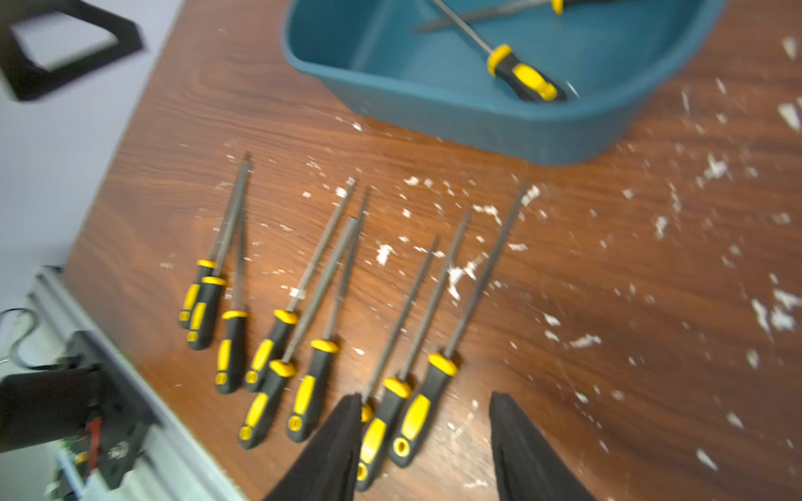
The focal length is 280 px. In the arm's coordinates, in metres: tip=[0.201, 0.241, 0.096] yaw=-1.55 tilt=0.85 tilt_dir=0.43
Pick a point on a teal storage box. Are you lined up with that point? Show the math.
Teal storage box: at (455, 117)
Going straight down, the gripper lands at: (474, 384)
Offset right in the image ≈ 0.009 m, after correcting for the viewing angle (in raw pixels, the point is left of the landing spot)
Offset up in the image ≈ 0.131 m
Image right, in the arm's axes = (cos(yaw), sin(yaw)) = (cos(-1.55), sin(-1.55)) = (0.021, -1.000)
Image up, in the arm's axes = (-sin(yaw), cos(yaw)) = (1.000, 0.021)
Move = offset right × image right + offset up × image up = 0.009 × (0.021, -1.000) + 0.131 × (1.000, 0.021) = (0.131, -0.006) m
Goal = tip + move = (0.201, 0.241) + (0.131, -0.006) = (0.332, 0.235) m
Length of the move = √(0.131² + (-0.006)²) = 0.131 m
Lined up (within 0.02 m)? 0.131 ≥ 0.02, so no
